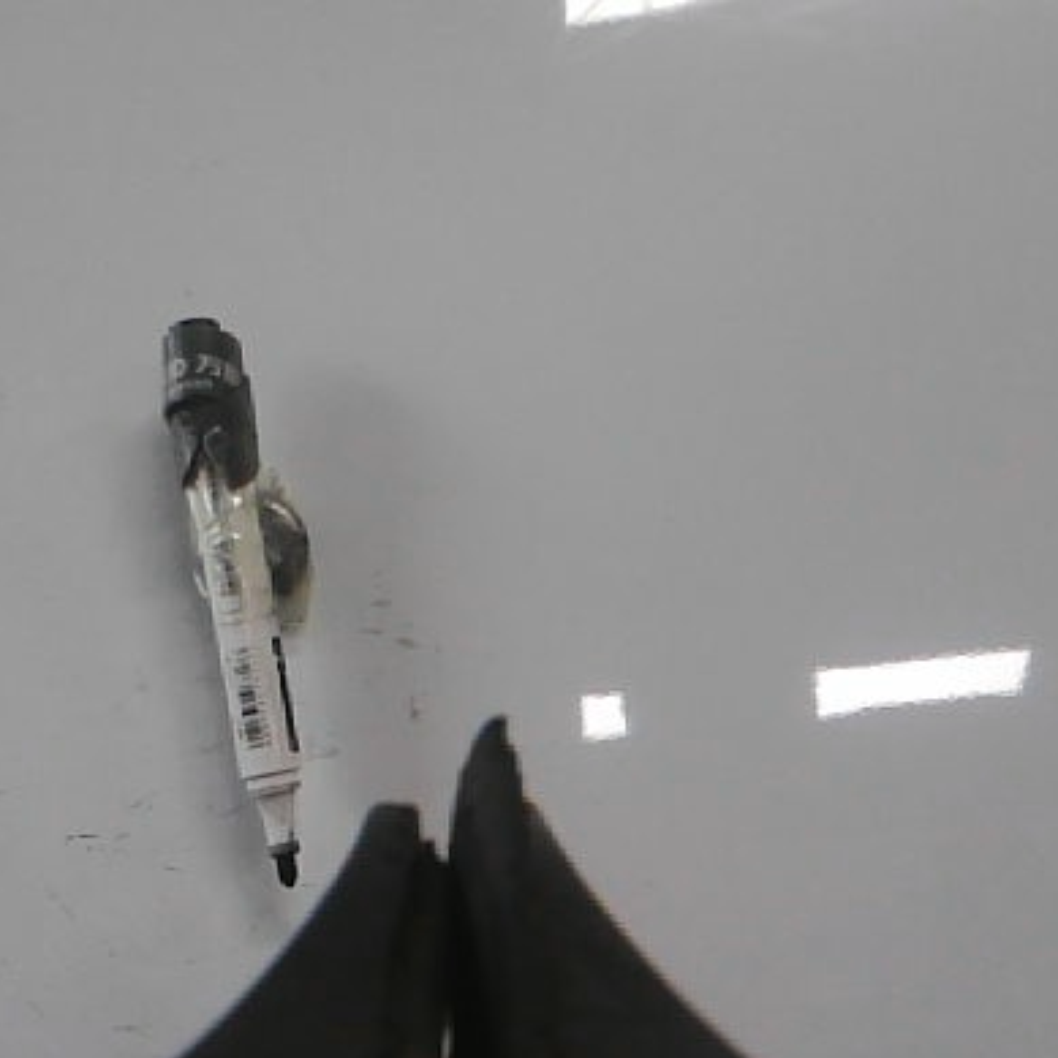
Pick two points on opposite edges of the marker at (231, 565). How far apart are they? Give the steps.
Real span ≈ 13.7 cm
Edges: (194, 318), (280, 880)
Apparent span = √((280 - 194)² + (880 - 318)²) = 569 px
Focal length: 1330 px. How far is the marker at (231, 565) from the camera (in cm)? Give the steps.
Depth = focal length · real span / apparent span = 1330 · 13.7 / 569 = 32.0 cm
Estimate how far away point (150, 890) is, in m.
0.332
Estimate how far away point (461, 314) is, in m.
0.353
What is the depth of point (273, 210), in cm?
35.8
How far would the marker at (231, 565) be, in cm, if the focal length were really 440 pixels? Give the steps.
Depth = focal length · real span / apparent span = 440 · 13.7 / 569 = 10.6 cm
